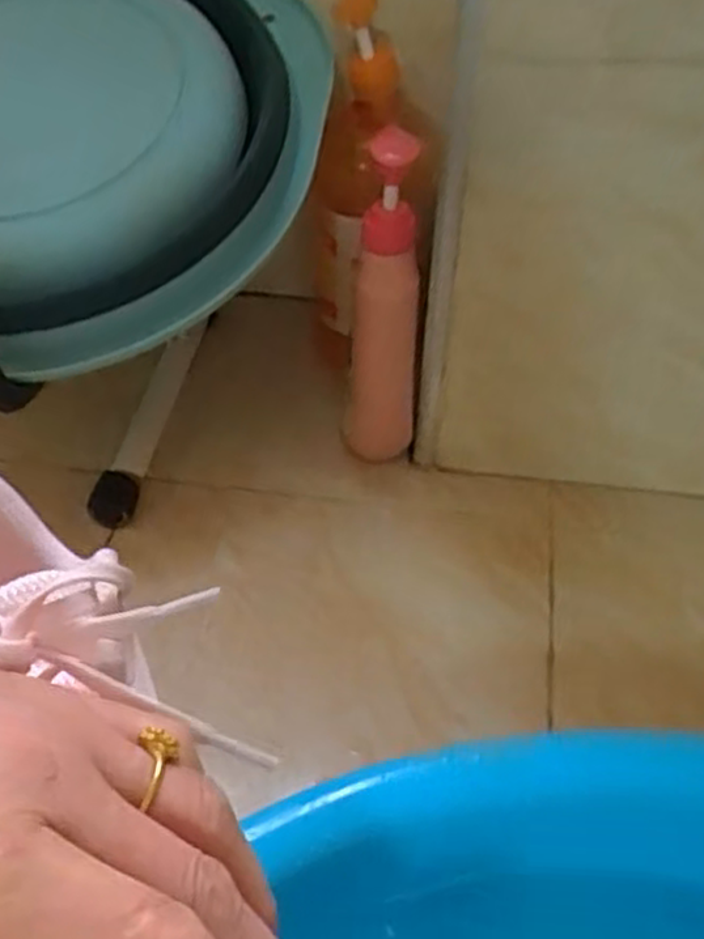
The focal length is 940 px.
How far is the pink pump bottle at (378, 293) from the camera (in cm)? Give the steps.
Opposite edges: (395, 125), (376, 461)
Physical size ≈ 23.6 cm
Size in pixels = √((395 − 376)² + (461 − 125)²) = 337 px
Distance = focal length × physical size ÷ size in pixels = 940 × 23.6 ÷ 337 = 65.8 cm
